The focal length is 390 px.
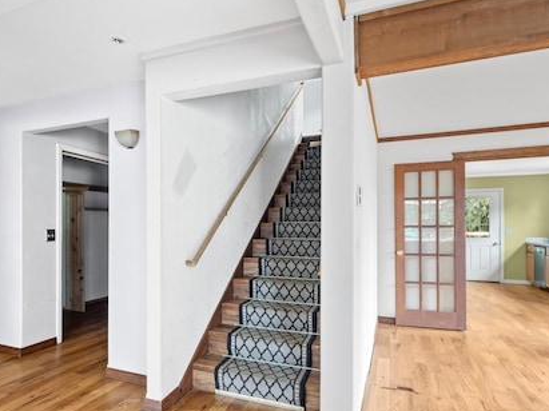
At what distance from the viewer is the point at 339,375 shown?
2094 mm

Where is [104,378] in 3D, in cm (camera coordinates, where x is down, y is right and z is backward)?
(141, -138, -298)

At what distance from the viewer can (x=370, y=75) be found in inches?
93.1

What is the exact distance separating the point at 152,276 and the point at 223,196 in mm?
1153

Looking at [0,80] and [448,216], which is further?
[448,216]

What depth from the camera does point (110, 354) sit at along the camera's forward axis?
3.01m

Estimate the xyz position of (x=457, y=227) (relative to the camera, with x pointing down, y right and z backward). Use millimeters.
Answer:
(281, 2129, -4966)

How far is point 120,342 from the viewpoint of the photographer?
300cm

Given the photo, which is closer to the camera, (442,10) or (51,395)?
(442,10)

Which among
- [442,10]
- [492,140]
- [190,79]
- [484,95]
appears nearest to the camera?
[442,10]

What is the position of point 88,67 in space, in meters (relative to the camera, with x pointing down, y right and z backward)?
(-1.00, -1.35, -2.80)

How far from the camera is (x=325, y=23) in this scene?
1770 mm

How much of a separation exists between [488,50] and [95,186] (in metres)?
5.31

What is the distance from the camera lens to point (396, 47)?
7.38 ft

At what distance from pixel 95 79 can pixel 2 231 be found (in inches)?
72.5

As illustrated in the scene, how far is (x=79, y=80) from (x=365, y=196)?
2.40m

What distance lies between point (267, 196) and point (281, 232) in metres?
0.55

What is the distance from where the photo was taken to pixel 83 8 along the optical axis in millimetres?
2036

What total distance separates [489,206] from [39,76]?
337 inches

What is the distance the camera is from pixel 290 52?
2.31 metres

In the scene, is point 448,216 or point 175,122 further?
point 448,216

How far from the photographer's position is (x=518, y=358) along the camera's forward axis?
3.86m

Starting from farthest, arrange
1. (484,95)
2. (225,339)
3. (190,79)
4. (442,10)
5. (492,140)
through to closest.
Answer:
(492,140) → (484,95) → (225,339) → (190,79) → (442,10)
